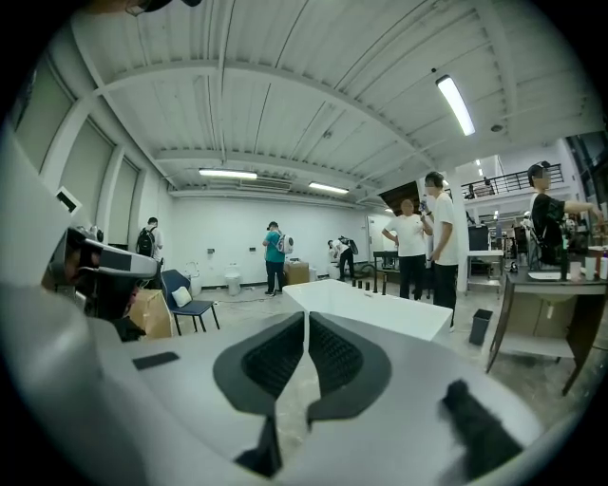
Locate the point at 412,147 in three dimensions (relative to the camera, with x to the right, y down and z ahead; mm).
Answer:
(1886, -1716, 1953)

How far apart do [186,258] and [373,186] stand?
564.8 centimetres

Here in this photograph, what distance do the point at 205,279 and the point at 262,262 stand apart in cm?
167.1

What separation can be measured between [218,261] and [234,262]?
1.464 feet

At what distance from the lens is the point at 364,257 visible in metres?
5.824

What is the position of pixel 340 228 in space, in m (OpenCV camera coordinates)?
(1.245, -0.556, 5.336)

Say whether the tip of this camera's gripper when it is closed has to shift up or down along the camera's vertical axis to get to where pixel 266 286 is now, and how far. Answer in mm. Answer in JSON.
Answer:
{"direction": "down", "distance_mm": 1175}

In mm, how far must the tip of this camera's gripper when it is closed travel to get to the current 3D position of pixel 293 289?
1729

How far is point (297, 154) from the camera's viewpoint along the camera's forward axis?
263.7cm

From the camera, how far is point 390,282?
3591 mm

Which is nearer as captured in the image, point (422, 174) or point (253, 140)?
point (253, 140)

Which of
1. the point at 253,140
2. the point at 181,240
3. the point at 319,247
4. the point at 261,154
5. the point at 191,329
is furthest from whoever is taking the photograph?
the point at 319,247

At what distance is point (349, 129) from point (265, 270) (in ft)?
12.852

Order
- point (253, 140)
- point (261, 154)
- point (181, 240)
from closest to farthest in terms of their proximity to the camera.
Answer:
point (253, 140), point (261, 154), point (181, 240)

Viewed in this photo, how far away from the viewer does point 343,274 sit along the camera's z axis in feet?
14.052

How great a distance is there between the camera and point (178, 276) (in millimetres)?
1424

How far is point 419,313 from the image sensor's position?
0.869m

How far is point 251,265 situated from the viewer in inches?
154.51

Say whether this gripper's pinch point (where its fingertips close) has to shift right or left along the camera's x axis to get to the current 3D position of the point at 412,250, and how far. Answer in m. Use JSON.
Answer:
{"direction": "right", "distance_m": 1.613}

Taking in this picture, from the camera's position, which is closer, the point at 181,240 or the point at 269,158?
the point at 269,158

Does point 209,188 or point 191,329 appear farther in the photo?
point 209,188

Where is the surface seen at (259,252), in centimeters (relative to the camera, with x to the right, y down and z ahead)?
(-139.2, 26.4, 405.6)

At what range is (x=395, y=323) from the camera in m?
1.023

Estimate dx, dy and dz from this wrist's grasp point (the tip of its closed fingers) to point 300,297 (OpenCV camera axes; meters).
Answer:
(-0.081, 0.638, 1.639)

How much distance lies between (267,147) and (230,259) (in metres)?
2.964

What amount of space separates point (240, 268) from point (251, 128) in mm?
3342

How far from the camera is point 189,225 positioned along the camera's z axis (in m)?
3.263
